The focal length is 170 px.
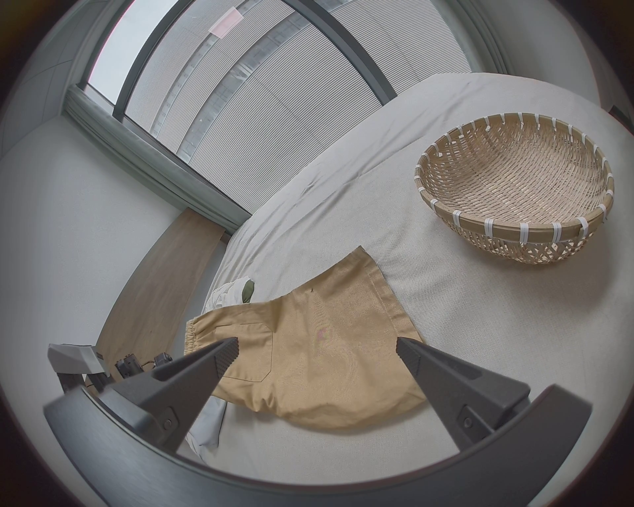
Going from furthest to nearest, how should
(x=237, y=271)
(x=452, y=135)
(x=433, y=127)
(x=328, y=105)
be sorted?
(x=328, y=105) > (x=237, y=271) > (x=433, y=127) > (x=452, y=135)

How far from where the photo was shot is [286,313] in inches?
13.78

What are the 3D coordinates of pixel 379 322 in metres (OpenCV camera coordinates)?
(0.087, 0.095, 0.220)

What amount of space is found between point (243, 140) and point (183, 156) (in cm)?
55.4

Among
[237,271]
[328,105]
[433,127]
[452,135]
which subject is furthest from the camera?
[328,105]

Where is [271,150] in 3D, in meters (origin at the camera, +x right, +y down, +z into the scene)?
(-0.319, -0.745, 1.099)

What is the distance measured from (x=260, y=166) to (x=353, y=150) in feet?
2.705

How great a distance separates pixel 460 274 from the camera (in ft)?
0.552

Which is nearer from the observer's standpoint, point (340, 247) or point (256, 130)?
point (340, 247)

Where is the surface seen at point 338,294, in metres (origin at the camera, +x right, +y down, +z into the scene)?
(0.038, 0.070, 0.290)

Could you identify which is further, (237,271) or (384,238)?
(237,271)

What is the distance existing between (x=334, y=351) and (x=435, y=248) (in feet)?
0.690

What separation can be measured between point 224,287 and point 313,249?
17.84 inches

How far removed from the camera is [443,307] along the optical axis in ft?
0.551

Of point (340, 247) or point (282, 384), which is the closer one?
point (282, 384)

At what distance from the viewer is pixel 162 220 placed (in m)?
1.065

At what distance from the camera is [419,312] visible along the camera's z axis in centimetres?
18.8

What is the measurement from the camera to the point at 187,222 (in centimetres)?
115.6

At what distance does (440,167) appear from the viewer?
224mm

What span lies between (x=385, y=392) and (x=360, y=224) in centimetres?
30.0

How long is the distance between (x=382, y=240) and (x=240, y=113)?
1.282 metres

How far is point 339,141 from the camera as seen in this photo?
34.63 inches

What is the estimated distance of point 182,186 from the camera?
3.447 ft
